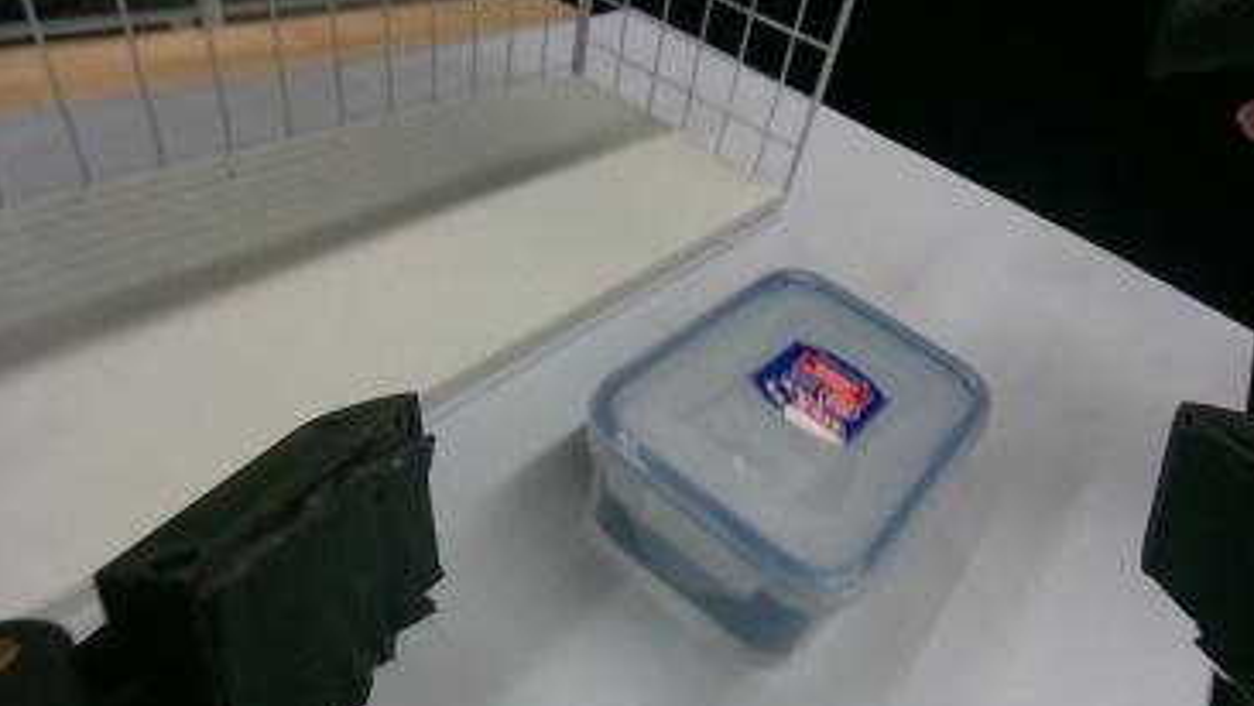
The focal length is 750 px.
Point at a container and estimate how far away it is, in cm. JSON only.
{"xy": [789, 443], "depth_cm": 21.0}
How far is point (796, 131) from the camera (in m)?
0.494
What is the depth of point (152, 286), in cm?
24.1
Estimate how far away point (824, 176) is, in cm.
46.0
